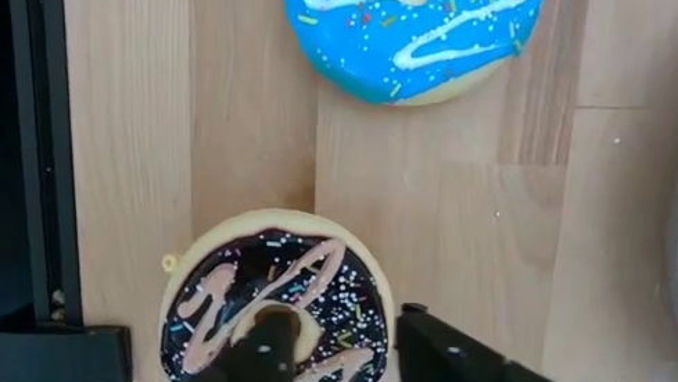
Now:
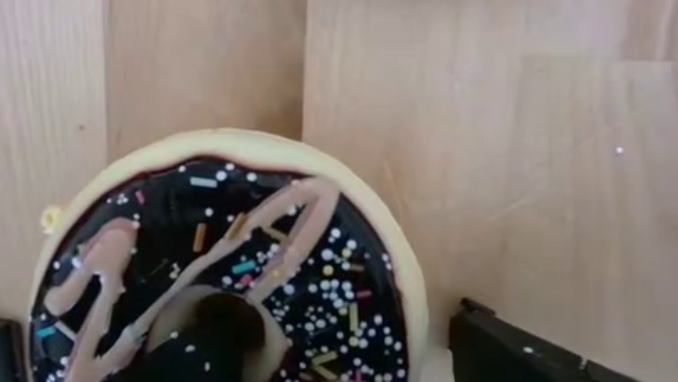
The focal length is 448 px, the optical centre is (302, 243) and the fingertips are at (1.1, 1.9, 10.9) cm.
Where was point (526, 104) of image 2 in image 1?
[445, 188]
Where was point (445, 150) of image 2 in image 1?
[400, 214]
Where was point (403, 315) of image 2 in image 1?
[383, 309]
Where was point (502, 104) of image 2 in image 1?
[432, 188]
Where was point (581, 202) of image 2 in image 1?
[478, 242]
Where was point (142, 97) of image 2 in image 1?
[215, 185]
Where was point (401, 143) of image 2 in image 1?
[374, 212]
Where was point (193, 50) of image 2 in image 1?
[248, 158]
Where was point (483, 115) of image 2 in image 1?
[421, 194]
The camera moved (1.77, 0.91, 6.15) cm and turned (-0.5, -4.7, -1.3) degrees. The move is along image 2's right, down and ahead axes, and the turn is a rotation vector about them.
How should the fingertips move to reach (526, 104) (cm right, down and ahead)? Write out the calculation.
Match in image 1: (445, 188)
Lens distortion: small
With the camera's turn undone = (445, 188) rotated by (0.5, 4.7, 1.3) degrees = (488, 186)
Shift in y = 186 − 104 = 82 px
Pixels from centre = 186 − 243 = -57 px
Depth = (focal length × move down − pixels from centre × move ahead) / shift = (448 × 0.91 − (-57) × 6.15) / 82 = (407.68 − (-350.55)) / 82 = 758.23 / 82 = 9.2 cm
Right of the camera = (x − centre x) × depth / focal length = (526 − 302) × 9.2 / 448 = 4.6 cm
Down from the camera = (y − centre y) × depth / focal length = (104 − 243) × 9.2 / 448 = -2.9 cm
Offset = (right, down, depth) − fingertips = (4.6, -2.9, 9.2) − (1.1, 1.9, 10.9) = (3.5, -4.8, -1.7) cm
Between the fingers? no
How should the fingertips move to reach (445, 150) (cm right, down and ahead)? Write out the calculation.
Match in image 1: (400, 214)
Lens distortion: small
With the camera's turn undone = (400, 214) rotated by (0.5, 4.7, 1.3) degrees = (440, 212)
Shift in y = 212 − 150 = 62 px
Pixels from centre = 212 − 243 = -31 px
Depth = (focal length × move down − pixels from centre × move ahead) / shift = (448 × 0.91 − (-31) × 6.15) / 62 = (407.68 − (-190.65)) / 62 = 598.33 / 62 = 9.7 cm
Right of the camera = (x − centre x) × depth / focal length = (445 − 302) × 9.7 / 448 = 3.1 cm
Down from the camera = (y − centre y) × depth / focal length = (150 − 243) × 9.7 / 448 = -2.0 cm
Offset = (right, down, depth) − fingertips = (3.1, -2.0, 9.7) − (1.1, 1.9, 10.9) = (2.0, -3.9, -1.2) cm
Between the fingers? no
